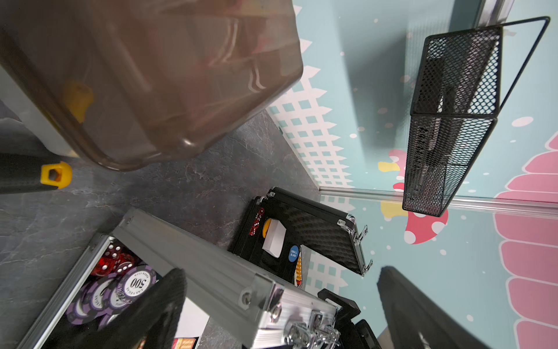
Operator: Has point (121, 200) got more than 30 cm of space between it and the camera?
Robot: No.
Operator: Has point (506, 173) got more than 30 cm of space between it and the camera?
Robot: Yes.
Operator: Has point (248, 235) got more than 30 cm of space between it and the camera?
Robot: Yes.
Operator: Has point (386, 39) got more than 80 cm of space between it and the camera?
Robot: No.
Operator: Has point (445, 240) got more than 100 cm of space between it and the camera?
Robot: No.
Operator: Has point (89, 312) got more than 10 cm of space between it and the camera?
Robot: Yes.
